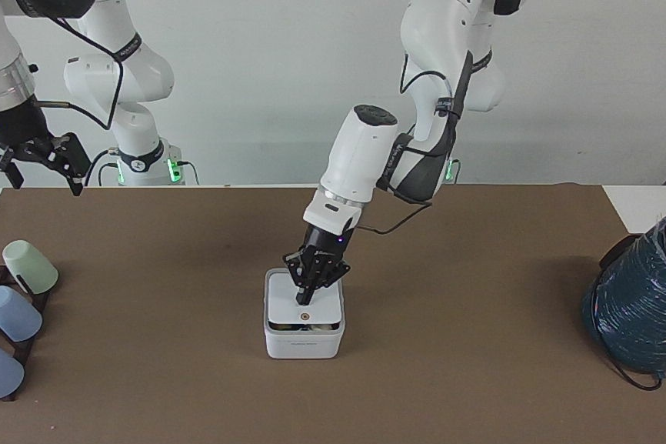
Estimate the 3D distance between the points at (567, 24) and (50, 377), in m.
1.842
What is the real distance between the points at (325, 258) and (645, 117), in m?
1.836
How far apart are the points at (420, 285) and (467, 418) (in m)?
0.309
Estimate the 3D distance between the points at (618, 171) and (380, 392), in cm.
190.4
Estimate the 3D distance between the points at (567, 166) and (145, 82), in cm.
184.7
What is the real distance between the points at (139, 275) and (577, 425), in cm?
94.4
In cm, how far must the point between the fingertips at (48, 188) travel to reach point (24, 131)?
13.7
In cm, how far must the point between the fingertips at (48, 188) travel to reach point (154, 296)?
37.6
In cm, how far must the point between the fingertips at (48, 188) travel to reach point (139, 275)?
38.0
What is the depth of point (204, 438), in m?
0.859
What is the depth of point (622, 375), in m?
0.946
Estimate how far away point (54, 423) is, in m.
0.867
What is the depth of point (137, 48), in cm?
105.7
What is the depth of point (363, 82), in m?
1.699
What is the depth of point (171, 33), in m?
1.534
